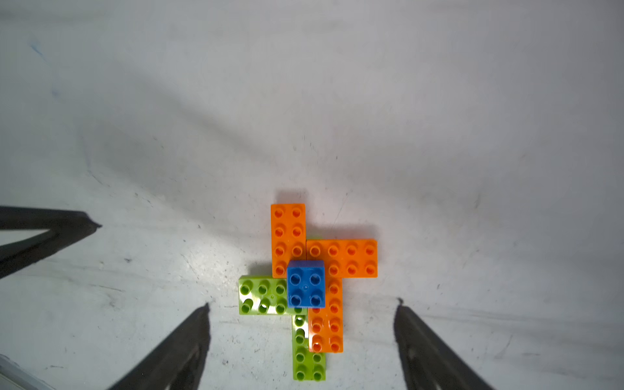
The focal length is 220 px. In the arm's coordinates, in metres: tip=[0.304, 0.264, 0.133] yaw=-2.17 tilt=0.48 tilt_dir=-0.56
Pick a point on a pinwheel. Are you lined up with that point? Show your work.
Pinwheel: pixel (315, 291)
Spot straight below the gripper: (309, 262)
Error right in the picture ~ 0.005 m
Error up in the picture ~ -0.020 m
Picture right, in the arm's axes = (cos(yaw), sin(yaw)) = (cos(-2.17), sin(-2.17)) = (-0.564, -0.826)
Picture up, in the arm's axes = (-sin(yaw), cos(yaw)) = (0.826, -0.564)
Move = error right * picture right + error up * picture up = 0.005 * (-0.564, -0.826) + (-0.020) * (0.826, -0.564) = (-0.019, 0.007) m
New position = tip + move = (0.304, 0.264) + (-0.019, 0.007) = (0.285, 0.271) m
Distance to move = sqrt((-0.019)**2 + 0.007**2) = 0.02025 m
Lined up (within 0.02 m)? 0.02025 >= 0.02, so no
